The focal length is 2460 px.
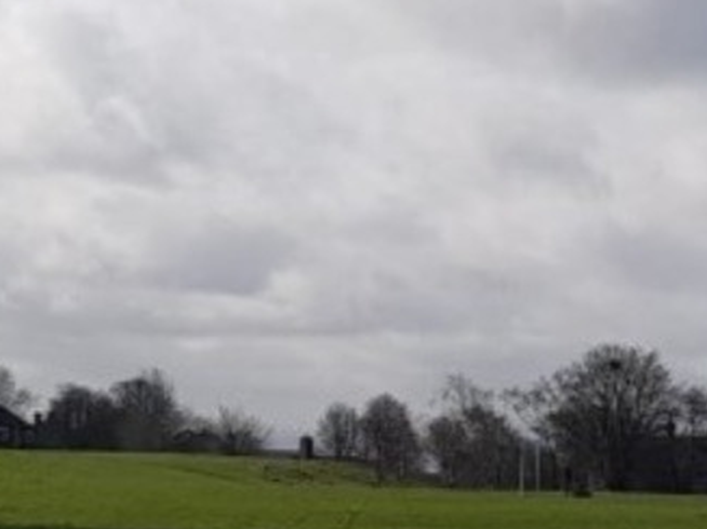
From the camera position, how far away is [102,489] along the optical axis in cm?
8064

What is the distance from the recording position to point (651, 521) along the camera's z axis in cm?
6680

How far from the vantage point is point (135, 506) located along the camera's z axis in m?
64.4

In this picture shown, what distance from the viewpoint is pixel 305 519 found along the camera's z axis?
199 ft

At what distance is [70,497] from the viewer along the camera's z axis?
69.3 metres

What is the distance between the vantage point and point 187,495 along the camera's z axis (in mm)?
78400
